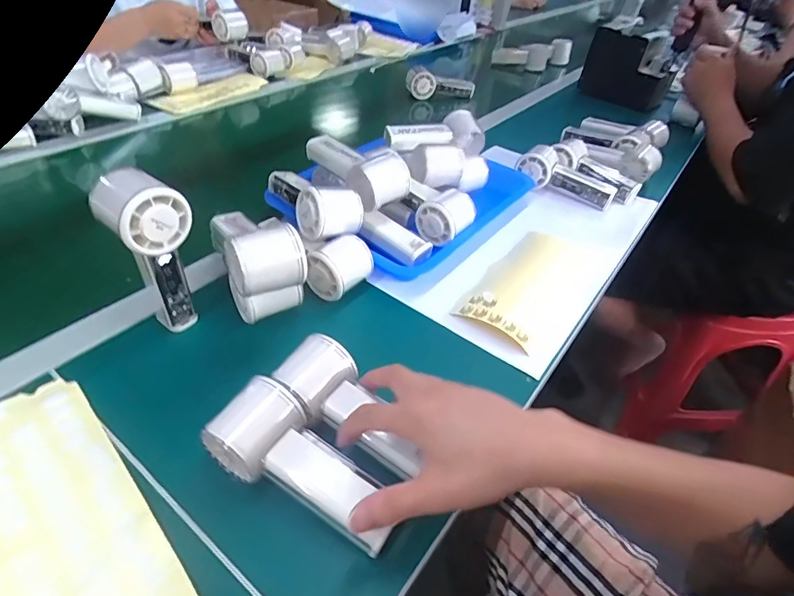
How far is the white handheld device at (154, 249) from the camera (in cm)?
41.0
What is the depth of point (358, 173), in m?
0.54
